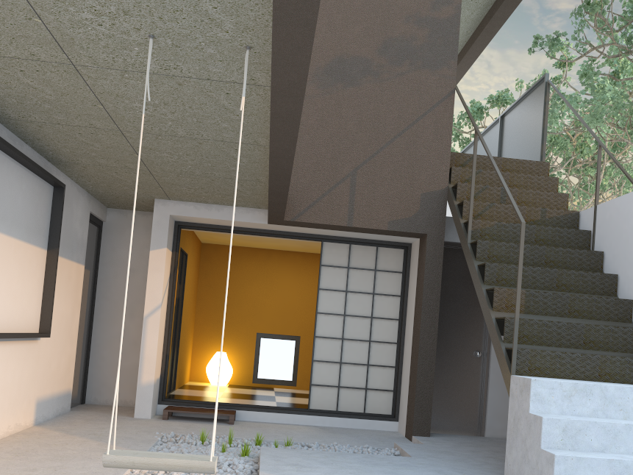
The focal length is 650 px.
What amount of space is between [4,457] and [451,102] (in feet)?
16.6

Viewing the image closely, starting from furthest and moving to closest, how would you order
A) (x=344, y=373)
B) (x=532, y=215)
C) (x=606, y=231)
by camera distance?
1. (x=344, y=373)
2. (x=532, y=215)
3. (x=606, y=231)

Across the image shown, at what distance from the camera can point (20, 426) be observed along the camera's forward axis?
506 cm

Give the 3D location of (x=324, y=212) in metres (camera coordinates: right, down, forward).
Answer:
(0.08, -0.24, 6.38)

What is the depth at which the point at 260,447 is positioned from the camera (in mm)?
4848

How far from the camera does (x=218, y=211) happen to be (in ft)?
21.7

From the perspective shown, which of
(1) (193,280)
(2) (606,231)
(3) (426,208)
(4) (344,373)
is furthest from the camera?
(1) (193,280)

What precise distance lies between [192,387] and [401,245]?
3528 millimetres

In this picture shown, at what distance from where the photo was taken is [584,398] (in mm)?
3997

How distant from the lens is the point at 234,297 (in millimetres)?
9631

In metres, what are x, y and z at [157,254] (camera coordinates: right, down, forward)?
(-1.58, 0.17, 6.50)

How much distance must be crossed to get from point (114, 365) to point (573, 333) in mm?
4830

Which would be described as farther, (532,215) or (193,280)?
(193,280)

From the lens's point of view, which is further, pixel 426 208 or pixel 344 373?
pixel 344 373

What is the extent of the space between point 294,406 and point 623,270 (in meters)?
3.77

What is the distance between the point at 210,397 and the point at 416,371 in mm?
2589

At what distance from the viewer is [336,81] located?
21.6ft

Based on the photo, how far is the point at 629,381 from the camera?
4.38 m

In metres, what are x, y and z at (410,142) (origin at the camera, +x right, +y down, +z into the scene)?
(0.93, -0.93, 6.55)

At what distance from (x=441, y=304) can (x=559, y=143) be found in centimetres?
630

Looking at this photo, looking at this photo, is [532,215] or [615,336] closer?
[615,336]

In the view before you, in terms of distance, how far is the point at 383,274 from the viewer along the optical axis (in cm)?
713

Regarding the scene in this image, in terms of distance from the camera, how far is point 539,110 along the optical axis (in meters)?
7.43
